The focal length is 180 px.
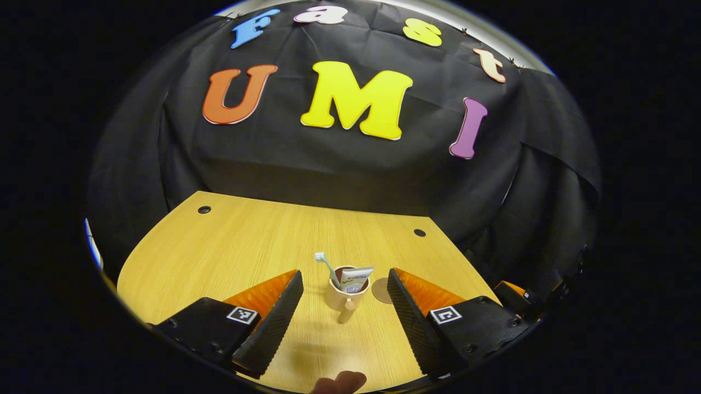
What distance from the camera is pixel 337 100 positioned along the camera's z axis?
0.498 meters

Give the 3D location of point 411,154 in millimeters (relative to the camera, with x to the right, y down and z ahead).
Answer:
(234, -196, 608)

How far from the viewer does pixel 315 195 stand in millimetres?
674

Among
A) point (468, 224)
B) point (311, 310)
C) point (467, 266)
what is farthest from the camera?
point (468, 224)

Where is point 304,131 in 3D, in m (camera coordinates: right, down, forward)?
(-0.153, -0.270, 0.544)

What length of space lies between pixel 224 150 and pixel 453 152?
0.882 m

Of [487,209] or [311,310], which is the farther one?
[487,209]

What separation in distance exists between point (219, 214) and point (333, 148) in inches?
18.96

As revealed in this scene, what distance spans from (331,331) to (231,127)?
2.468 ft

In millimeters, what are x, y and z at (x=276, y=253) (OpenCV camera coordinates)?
(-189, 157, 416)

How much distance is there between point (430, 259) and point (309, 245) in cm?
38.2

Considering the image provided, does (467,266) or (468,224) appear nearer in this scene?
(467,266)

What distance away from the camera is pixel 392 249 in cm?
52.1

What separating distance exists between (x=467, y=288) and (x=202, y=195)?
1.054 m

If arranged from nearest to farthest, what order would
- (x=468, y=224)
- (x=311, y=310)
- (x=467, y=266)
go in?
(x=311, y=310) < (x=467, y=266) < (x=468, y=224)

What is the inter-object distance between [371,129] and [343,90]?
188mm

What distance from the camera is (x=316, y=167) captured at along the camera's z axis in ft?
2.019

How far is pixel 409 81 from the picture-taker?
0.463 metres

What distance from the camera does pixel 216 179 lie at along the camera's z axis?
22.48 inches

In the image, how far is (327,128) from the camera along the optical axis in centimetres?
55.0

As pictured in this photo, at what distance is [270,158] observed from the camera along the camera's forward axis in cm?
57.4

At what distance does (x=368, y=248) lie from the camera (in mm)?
509
